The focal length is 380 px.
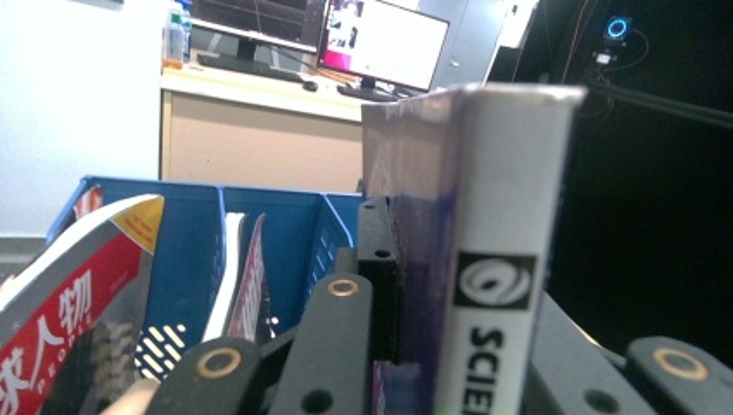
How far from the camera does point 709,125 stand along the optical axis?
1151 mm

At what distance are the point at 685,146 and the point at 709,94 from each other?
16.4 cm

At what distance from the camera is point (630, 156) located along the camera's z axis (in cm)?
140.0

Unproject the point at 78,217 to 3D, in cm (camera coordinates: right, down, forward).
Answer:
(-16.9, 0.6, 21.8)

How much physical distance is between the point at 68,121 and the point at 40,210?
1.133 feet

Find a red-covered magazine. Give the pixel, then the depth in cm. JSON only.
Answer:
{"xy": [75, 312], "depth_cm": 20.1}

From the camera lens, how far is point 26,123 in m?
1.158

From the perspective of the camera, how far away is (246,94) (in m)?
1.341

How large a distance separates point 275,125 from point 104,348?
4.204ft

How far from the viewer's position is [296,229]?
1.057ft

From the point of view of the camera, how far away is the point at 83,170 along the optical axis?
127.6cm

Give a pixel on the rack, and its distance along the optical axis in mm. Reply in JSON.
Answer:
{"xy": [191, 251], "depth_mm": 295}

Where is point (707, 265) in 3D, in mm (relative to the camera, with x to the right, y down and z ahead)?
(1061, 183, 1154)

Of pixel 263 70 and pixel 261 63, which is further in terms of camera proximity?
pixel 261 63

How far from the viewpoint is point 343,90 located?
1.687 m

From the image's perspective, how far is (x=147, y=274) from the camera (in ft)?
0.938

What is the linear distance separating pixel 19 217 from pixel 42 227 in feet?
0.226

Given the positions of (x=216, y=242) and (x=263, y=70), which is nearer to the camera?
(x=216, y=242)

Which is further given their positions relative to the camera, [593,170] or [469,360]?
[593,170]
